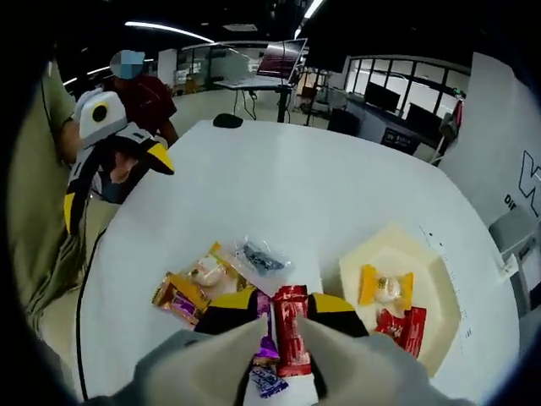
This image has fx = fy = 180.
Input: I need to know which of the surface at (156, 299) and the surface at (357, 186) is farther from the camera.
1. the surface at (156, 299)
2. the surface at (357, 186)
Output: 2.
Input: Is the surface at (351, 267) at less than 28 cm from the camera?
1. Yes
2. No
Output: 1.
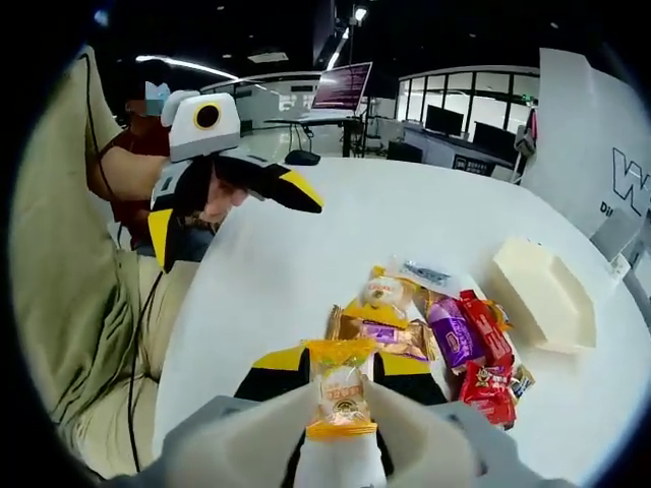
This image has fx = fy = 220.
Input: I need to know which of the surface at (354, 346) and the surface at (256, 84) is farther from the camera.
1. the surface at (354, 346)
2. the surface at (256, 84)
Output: 2.
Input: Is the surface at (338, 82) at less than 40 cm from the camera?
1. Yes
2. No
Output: 2.
